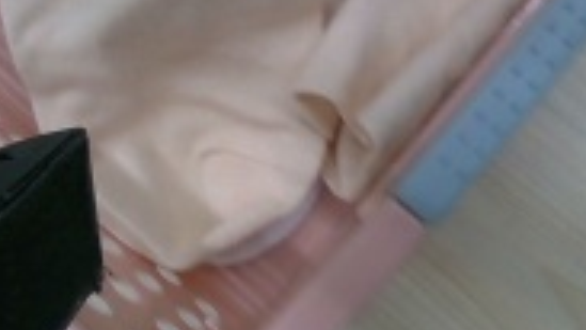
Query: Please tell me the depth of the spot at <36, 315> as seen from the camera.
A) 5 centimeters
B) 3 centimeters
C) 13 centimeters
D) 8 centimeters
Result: D
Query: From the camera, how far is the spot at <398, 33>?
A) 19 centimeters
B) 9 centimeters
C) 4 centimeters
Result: A
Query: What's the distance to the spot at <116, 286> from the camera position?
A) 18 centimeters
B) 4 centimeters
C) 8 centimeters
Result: A
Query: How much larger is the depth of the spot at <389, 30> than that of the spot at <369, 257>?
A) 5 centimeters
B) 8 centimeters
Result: A
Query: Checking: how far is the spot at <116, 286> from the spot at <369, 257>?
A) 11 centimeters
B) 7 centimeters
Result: B
